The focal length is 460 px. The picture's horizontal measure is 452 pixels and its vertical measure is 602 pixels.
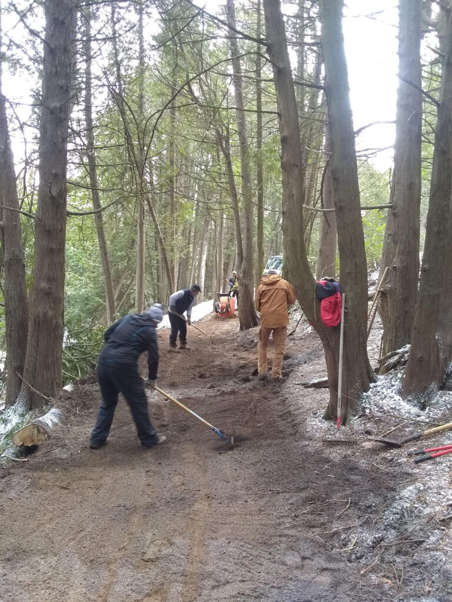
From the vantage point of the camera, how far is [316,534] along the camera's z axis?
11.4ft

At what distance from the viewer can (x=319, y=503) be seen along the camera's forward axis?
387cm

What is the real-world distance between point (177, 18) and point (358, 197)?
128 inches

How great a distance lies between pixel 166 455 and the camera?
5.36 m

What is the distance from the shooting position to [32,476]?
5016mm

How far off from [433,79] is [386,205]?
2585 mm

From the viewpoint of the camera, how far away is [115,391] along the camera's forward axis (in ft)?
18.4

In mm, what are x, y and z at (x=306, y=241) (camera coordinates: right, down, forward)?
(2608, -1907, 14727)

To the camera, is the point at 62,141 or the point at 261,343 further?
the point at 261,343

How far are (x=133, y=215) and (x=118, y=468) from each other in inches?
188

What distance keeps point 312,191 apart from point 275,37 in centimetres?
1174

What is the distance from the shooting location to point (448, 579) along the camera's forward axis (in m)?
2.67

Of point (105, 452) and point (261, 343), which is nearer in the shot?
point (105, 452)

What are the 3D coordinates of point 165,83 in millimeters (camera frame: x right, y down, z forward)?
(-1072, -3874, 8117)

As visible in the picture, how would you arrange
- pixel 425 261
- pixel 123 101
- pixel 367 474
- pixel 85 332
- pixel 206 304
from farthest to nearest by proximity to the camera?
1. pixel 206 304
2. pixel 85 332
3. pixel 123 101
4. pixel 425 261
5. pixel 367 474

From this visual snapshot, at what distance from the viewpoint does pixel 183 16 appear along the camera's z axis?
6668mm

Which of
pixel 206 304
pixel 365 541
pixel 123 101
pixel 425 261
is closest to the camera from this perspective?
pixel 365 541

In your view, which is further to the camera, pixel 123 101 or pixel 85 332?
pixel 85 332

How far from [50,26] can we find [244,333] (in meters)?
9.59

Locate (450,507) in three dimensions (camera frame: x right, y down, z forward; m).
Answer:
(1.59, 1.46, 3.24)

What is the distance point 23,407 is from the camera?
7.04 meters

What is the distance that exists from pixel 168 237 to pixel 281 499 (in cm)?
1741

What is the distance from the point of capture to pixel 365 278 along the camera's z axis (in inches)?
211
